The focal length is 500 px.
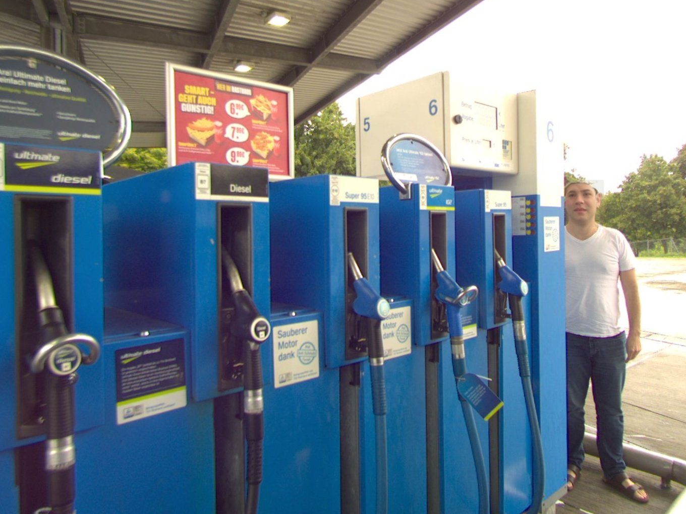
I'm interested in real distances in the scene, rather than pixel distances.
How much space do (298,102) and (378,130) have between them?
0.61 metres

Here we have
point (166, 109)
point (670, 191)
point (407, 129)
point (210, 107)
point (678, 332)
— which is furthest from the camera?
point (670, 191)

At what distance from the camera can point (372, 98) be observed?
223 centimetres

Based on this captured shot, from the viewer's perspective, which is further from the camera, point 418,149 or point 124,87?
point 418,149

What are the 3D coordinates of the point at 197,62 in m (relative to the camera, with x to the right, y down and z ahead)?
(-0.42, -0.55, 1.43)

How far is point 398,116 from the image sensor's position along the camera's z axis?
2043 mm

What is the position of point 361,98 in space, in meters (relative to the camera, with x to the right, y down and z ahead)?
(0.09, -0.70, 2.24)

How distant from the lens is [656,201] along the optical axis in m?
49.9

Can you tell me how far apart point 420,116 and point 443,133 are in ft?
0.76

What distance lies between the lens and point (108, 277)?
224cm

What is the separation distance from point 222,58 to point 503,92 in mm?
1053

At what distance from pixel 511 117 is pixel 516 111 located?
0.49 feet

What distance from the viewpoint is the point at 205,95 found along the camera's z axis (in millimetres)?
1490

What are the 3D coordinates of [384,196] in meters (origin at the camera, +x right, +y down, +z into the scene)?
(0.13, -0.18, 1.53)

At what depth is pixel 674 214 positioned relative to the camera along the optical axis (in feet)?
162

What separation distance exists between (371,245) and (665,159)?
205ft

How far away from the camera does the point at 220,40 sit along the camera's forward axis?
140cm

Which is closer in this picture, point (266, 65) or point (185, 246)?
point (266, 65)

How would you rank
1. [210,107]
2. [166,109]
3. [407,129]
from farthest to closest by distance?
[407,129] > [210,107] > [166,109]

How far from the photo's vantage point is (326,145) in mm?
1604

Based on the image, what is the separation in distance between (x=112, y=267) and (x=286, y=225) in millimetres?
1089

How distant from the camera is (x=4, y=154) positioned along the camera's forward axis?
204cm

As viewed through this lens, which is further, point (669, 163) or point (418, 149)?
point (669, 163)
